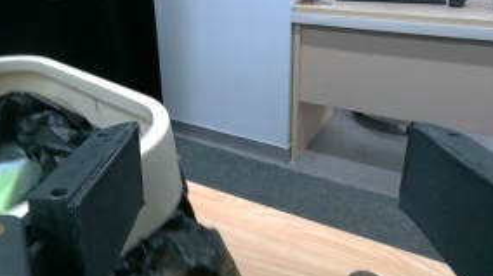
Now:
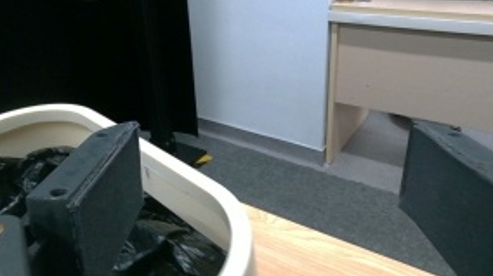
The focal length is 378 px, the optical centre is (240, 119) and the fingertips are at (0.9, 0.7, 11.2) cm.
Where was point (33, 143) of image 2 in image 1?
out of view
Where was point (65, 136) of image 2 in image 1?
[27, 84]
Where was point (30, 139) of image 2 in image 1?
out of view
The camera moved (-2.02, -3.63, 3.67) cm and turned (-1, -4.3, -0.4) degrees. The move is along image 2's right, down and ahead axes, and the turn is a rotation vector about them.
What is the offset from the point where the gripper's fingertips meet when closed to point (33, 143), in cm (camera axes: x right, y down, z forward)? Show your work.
In image 1: out of view, so can't triangulate
Estimated depth ~ 21.0 cm
Right of the camera = (x - centre x) * depth / focal length = (33 - 240) * 21.0 / 378 = -11.5 cm
Down from the camera = (y - centre y) * depth / focal length = (143 - 119) * 21.0 / 378 = 1.3 cm
From the fingertips = (right, down, depth) - fingertips = (-11.5, 1.3, 21.0) - (0.9, 0.7, 11.2) = (-12.4, 0.6, 9.8) cm
Is that point where the fingertips would close? no
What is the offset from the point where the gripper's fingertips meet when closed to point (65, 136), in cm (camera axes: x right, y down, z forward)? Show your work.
In image 1: (27, 84)
Lens distortion: small
With the camera's turn undone = (27, 84) rotated by (1, 4.3, 0.4) degrees = (63, 77)
Disparity in y = 77 - 136 = -59 px
Pixels from centre = 77 - 119 = -42 px
Depth = (focal length * move down - pixels from centre * move ahead) / disparity = (378 * (-3.63) - (-42) * 3.67) / (-59) = (-1372.14 - (-154.14)) / (-59) = -1218 / (-59) = 20.6 cm
Right of the camera = (x - centre x) * depth / focal length = (65 - 240) * 20.6 / 378 = -9.5 cm
Down from the camera = (y - centre y) * depth / focal length = (136 - 119) * 20.6 / 378 = 0.9 cm
From the fingertips = (right, down, depth) - fingertips = (-9.5, 0.9, 20.6) - (0.9, 0.7, 11.2) = (-10.4, 0.2, 9.4) cm
Is that point where the fingertips would close? no
